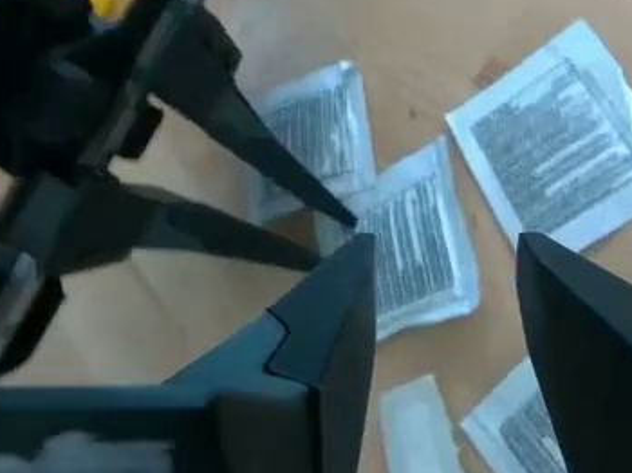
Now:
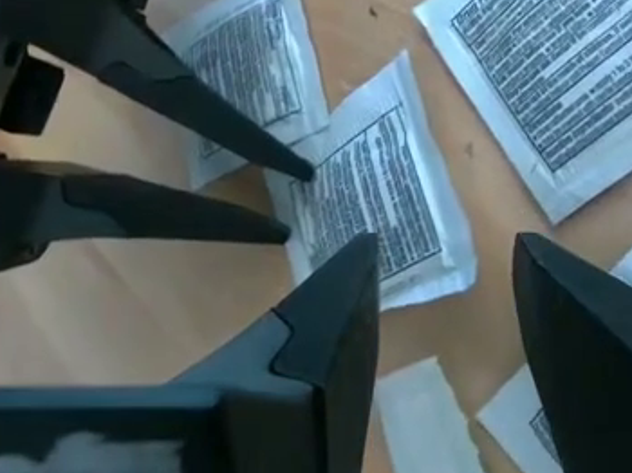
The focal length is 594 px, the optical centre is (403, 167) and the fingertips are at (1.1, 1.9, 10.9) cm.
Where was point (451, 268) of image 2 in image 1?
[460, 297]
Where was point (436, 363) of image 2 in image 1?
[433, 379]
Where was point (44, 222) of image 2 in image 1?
[151, 237]
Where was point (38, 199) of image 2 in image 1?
[149, 219]
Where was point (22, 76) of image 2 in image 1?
[140, 118]
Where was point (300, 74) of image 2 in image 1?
[356, 144]
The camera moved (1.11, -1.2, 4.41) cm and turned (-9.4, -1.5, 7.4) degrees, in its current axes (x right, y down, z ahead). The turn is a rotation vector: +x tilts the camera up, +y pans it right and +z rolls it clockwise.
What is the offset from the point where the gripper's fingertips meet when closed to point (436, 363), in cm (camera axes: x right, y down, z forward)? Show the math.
Match in image 1: (433, 379)
Lens distortion: small
Corrected for the turn = (433, 379) rotated by (9.4, 1.5, -7.4) degrees = (467, 269)
Disparity in y = 269 − 363 = -94 px
Pixels from centre = 269 − 167 = 102 px
Depth = (focal length × move down − pixels from centre × move ahead) / disparity = (594 × (-1.2) − 102 × 4.41) / (-94) = (-712.8 − 449.82) / (-94) = -1162.62 / (-94) = 12.4 cm
Right of the camera = (x − centre x) × depth / focal length = (436 − 403) × 12.4 / 594 = 0.7 cm
Down from the camera = (y − centre y) × depth / focal length = (363 − 167) × 12.4 / 594 = 4.1 cm
Offset = (right, down, depth) − fingertips = (0.7, 4.1, 12.4) − (1.1, 1.9, 10.9) = (-0.4, 2.2, 1.5) cm
Would closing now pinch that exact spot? no
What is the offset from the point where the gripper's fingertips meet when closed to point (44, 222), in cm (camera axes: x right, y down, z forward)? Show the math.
Match in image 1: (151, 237)
Lens distortion: small
Corrected for the turn = (151, 237) rotated by (9.4, 1.5, -7.4) degrees = (176, 169)
Disparity in x = 176 − 44 = 132 px
Pixels from centre = 176 − 403 = -227 px
Depth = (focal length × move right − pixels from centre × move ahead) / disparity = (594 × 1.11 − (-227) × 4.41) / 132 = (659.34 − (-1001.07)) / 132 = 1660.41 / 132 = 12.6 cm
Right of the camera = (x − centre x) × depth / focal length = (44 − 403) × 12.6 / 594 = -7.6 cm
Down from the camera = (y − centre y) × depth / focal length = (222 − 167) × 12.6 / 594 = 1.2 cm
Offset = (right, down, depth) − fingertips = (-7.6, 1.2, 12.6) − (1.1, 1.9, 10.9) = (-8.7, -0.7, 1.7) cm
Would closing now pinch that exact spot? no
